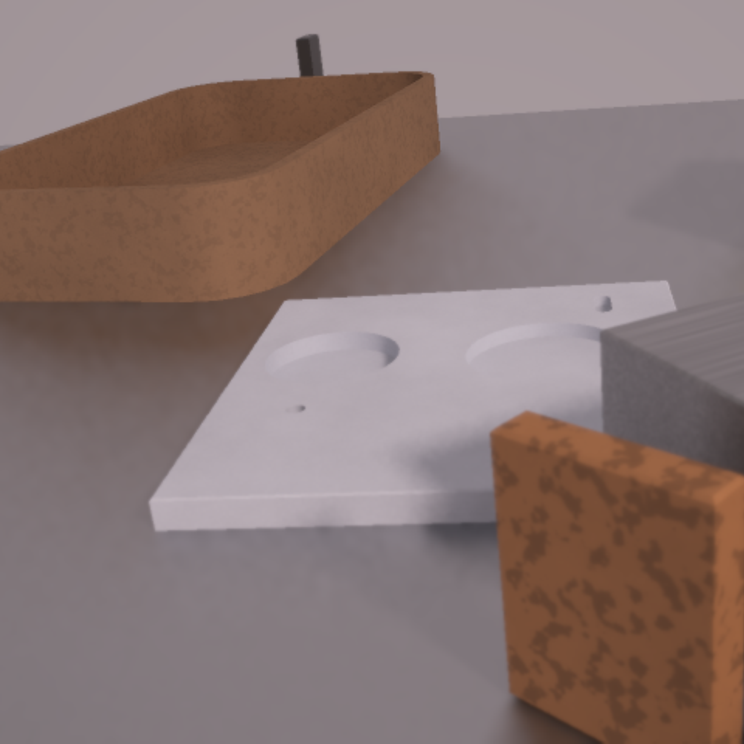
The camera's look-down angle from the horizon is 22 degrees.
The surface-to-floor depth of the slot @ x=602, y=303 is 0.003 m.
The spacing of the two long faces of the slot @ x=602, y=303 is 0.005 m.
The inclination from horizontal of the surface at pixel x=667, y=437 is 90 degrees.
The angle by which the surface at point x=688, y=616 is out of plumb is 0 degrees.
